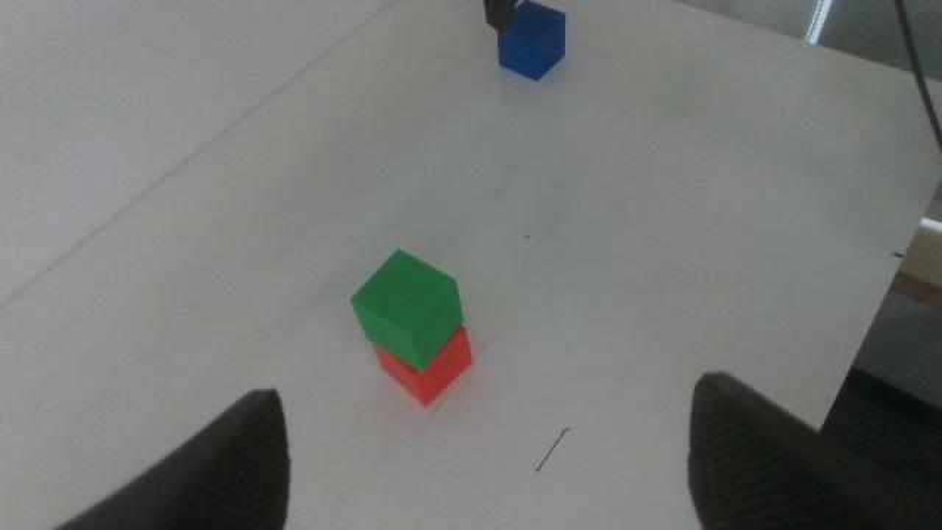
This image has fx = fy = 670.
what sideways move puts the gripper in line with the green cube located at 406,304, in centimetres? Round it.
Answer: Left 4 cm.
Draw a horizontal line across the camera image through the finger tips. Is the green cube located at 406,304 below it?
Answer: No.
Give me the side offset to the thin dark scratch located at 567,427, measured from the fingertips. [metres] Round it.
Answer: Right 0.07 m.
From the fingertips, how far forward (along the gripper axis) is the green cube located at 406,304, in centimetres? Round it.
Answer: 28 cm.
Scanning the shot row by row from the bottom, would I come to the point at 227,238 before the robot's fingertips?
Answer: No.
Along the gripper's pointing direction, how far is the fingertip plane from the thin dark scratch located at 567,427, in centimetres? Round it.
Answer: 30 cm.
